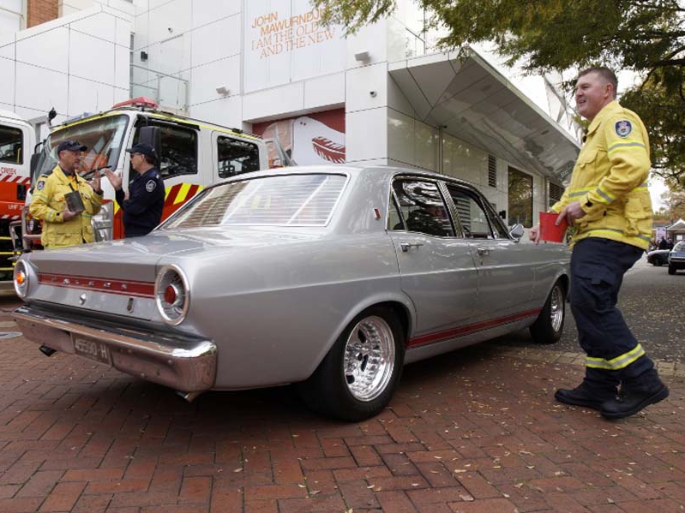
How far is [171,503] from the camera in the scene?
2.25 metres

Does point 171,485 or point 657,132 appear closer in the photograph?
point 171,485

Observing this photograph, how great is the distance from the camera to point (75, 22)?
550 inches

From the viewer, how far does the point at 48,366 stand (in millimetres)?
4316

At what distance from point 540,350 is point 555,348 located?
282 millimetres

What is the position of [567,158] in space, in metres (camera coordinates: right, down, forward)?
(9.74, -4.28, 24.11)

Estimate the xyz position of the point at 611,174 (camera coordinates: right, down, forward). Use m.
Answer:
(1.55, -0.47, 3.20)

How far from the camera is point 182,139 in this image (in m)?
6.70

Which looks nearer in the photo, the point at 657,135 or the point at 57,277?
the point at 57,277

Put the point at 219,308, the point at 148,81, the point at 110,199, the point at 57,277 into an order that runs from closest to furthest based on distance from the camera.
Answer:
the point at 219,308
the point at 57,277
the point at 110,199
the point at 148,81

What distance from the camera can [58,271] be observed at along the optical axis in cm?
311

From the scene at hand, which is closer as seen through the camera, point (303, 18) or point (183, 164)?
point (183, 164)

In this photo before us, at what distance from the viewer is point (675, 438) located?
311cm

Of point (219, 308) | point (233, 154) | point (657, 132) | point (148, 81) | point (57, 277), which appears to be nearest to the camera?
point (219, 308)

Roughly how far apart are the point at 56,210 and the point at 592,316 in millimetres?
4476

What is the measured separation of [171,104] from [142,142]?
39.9 ft

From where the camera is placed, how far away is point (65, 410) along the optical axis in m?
3.33

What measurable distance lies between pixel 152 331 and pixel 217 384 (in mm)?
423

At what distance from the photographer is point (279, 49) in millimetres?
14693

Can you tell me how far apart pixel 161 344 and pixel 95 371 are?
2.14 metres

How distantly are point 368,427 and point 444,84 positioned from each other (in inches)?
432

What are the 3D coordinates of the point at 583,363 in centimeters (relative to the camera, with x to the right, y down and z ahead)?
(205, 91, 474)

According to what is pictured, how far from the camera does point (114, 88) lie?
14780mm
